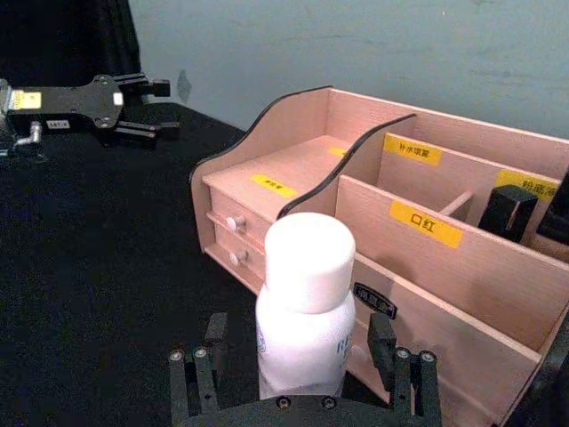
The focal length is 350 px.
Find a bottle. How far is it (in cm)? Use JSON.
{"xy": [306, 294], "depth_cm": 12.9}
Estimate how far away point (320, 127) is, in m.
0.404
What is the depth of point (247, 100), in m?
0.645
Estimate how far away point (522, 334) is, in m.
0.209
